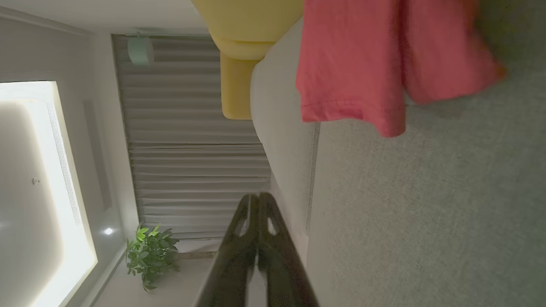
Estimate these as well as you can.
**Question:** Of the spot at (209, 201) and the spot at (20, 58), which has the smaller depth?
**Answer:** The spot at (20, 58).

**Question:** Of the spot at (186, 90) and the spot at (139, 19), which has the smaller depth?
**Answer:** The spot at (139, 19).

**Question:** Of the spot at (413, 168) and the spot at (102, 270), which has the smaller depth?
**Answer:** The spot at (413, 168).

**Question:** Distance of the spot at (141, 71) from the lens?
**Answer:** 3.46 m.

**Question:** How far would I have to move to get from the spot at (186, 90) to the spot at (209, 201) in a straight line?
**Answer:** 1.66 m.

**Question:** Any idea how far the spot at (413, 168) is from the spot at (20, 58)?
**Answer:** 3.19 m.

